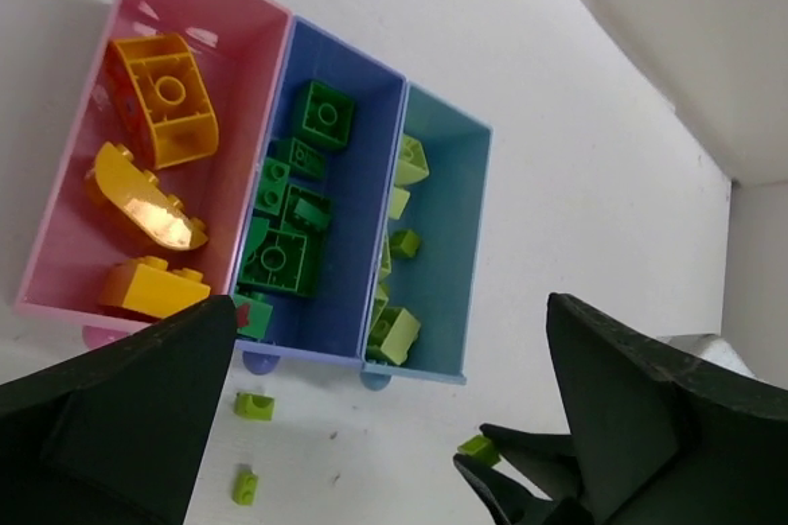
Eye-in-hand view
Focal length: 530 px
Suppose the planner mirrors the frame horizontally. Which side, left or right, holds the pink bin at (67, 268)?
right
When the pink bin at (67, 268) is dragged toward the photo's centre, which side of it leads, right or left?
right
